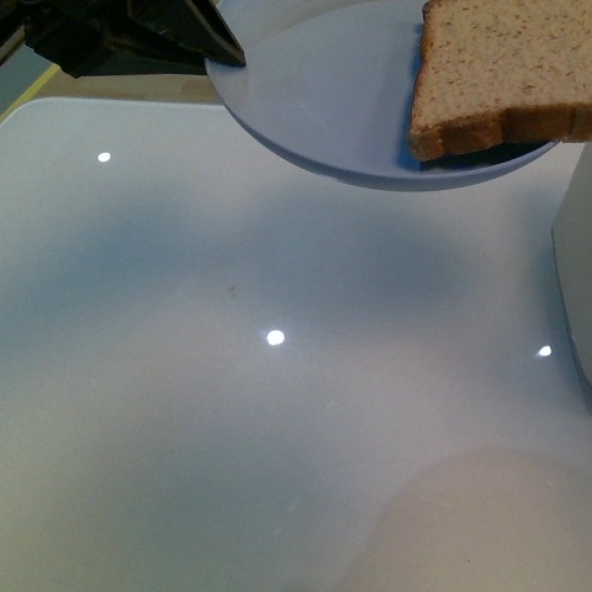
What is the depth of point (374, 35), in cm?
28.0
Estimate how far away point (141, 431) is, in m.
0.432
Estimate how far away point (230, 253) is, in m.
0.566
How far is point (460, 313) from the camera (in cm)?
49.3
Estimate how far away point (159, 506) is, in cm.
38.5
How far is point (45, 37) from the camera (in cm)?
19.5
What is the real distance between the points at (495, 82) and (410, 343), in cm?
30.8
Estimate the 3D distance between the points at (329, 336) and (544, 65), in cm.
32.5
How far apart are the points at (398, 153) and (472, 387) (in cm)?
30.0
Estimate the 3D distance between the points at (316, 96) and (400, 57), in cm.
5.6
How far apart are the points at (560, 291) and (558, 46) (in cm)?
30.3
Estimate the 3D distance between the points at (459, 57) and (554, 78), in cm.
5.0
